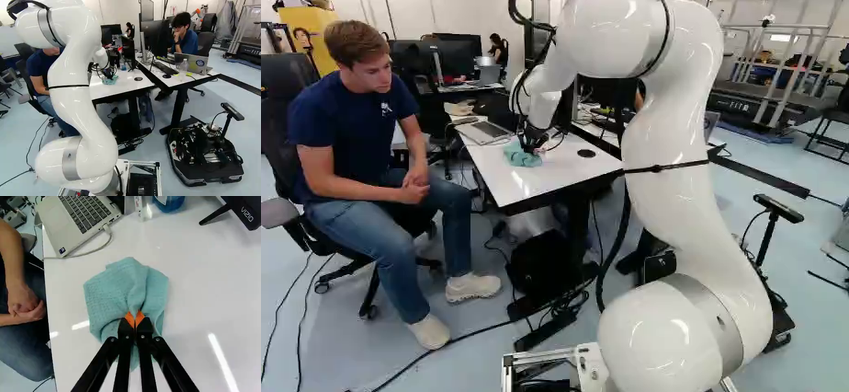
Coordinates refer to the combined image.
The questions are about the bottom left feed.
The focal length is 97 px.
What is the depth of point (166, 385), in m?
0.18
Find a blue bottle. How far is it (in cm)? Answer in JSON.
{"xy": [169, 202], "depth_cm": 23.4}
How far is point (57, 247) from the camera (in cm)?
28.0
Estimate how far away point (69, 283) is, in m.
0.26
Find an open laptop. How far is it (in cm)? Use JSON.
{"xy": [86, 216], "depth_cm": 28.7}
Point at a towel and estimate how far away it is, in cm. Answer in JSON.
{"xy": [116, 292], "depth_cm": 17.5}
